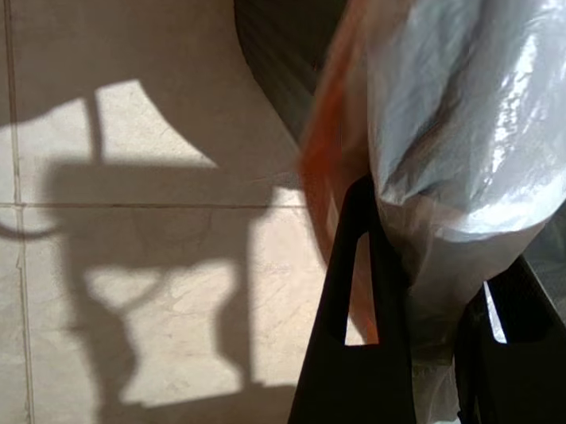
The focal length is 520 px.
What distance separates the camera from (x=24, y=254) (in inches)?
14.39

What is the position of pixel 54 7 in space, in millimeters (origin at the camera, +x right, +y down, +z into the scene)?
(-121, -110, 300)

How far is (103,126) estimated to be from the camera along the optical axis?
1.105 ft

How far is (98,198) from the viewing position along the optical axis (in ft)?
1.18

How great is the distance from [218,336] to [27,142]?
211 millimetres

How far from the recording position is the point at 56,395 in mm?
432

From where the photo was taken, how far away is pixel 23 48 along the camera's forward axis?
30.6 centimetres

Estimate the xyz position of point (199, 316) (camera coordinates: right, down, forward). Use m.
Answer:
(-0.065, 0.085, 0.433)

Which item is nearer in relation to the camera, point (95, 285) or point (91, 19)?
point (91, 19)

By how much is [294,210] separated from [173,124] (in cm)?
11.3

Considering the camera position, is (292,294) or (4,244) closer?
(4,244)

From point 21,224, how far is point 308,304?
225 mm

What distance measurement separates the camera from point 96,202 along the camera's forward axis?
0.36 meters

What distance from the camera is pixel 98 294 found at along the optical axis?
397mm

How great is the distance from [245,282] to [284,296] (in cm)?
4.0

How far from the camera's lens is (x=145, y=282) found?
1.322 feet

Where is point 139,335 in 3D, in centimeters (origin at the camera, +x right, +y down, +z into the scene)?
(-11.0, 9.7, 42.6)

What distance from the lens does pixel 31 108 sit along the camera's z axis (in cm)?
32.2

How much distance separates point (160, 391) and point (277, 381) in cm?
10.4

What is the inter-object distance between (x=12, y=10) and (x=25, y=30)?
11 millimetres
